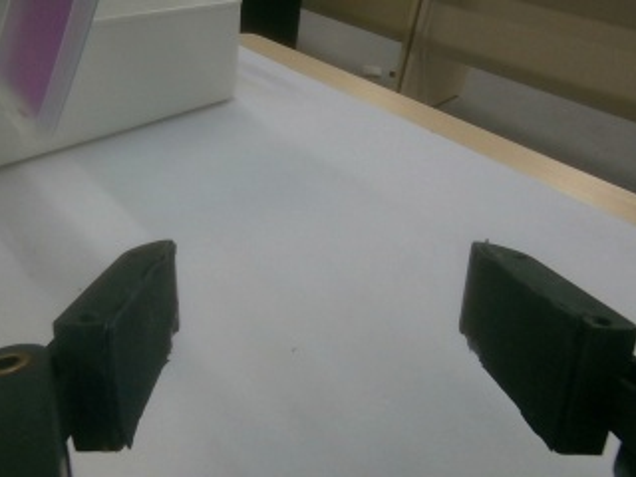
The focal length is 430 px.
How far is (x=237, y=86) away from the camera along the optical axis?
457mm

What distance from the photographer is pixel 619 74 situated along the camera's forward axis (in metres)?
1.327

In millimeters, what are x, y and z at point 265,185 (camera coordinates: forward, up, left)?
(329, 40, 41)

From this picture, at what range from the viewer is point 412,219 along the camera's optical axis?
31.8cm

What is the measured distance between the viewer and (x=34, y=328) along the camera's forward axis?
0.212 metres

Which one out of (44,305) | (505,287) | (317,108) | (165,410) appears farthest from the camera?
(317,108)

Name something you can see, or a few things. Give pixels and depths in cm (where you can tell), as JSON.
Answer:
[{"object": "bin", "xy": [108, 68], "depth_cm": 32.5}, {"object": "case", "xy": [32, 48]}]

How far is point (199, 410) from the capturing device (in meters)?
0.193

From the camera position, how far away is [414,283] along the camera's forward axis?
27.1 centimetres

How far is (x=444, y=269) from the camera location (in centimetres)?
28.3

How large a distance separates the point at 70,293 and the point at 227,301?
8.8 centimetres

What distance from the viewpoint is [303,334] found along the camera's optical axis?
0.232 m

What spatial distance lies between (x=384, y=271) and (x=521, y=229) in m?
0.117

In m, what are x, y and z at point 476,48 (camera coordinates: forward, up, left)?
(1.551, 0.662, -0.547)

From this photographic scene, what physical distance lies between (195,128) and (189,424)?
0.272 meters

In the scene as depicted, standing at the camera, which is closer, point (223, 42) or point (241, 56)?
point (223, 42)

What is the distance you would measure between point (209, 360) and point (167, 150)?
206 millimetres

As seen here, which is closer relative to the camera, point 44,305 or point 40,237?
point 44,305
